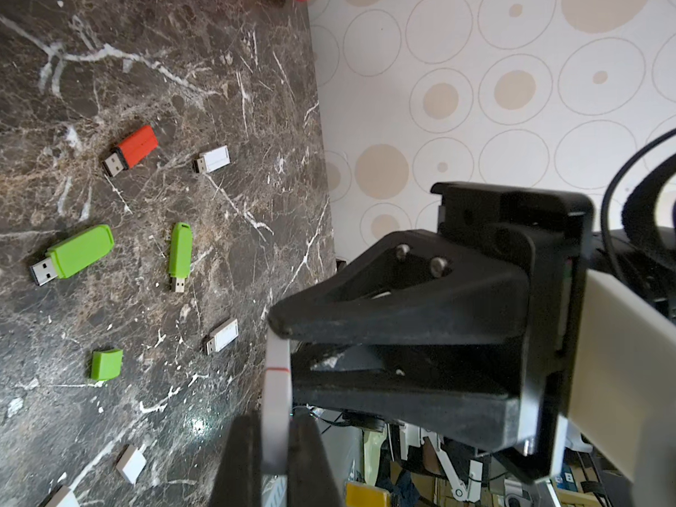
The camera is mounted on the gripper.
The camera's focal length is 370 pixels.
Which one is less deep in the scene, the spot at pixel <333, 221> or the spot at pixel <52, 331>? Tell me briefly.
Should be the spot at pixel <52, 331>.
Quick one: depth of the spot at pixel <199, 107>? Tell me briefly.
The camera is 33.1 cm from the spot at pixel <199, 107>.
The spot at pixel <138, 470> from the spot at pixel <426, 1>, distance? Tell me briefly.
Best guess: 72.4 cm.
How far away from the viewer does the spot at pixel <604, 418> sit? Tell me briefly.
13.7 cm.
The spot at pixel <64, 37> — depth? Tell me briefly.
About 19.8 cm from the camera.
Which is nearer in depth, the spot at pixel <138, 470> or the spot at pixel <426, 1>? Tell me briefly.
That's the spot at pixel <138, 470>.
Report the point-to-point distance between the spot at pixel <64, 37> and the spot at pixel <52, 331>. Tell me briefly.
Estimated: 16.9 cm.
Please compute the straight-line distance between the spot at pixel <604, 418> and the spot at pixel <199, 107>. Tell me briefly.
~33.8 cm
